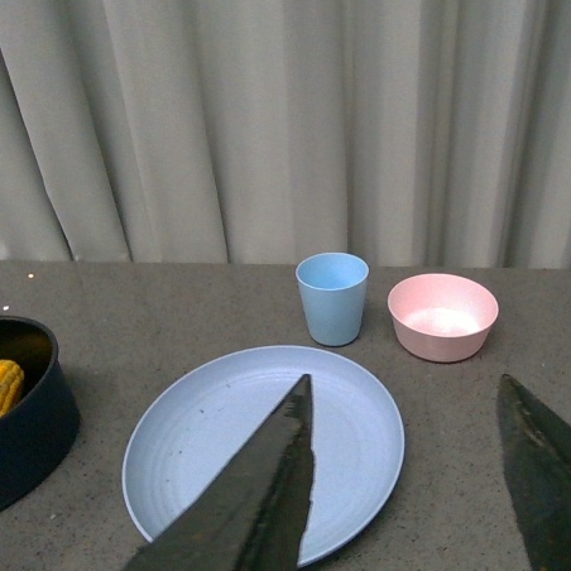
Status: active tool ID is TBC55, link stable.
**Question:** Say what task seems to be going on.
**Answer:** Possibly handling or moving tableware

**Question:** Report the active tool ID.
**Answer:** The active tool ID is TBC55.

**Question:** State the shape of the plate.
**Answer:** The plate is round.

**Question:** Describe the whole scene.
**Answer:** Several pieces of tableware, including a pale plate, a light blue cup and a pink bowl, sit on a speckled grey-brown surface in front of a grey curtain. A dark pot with something yellow inside is partly visible at the left edge. Two dark gripper fingers reach in from the bottom of the view.

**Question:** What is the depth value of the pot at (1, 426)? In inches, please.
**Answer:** 14.4in

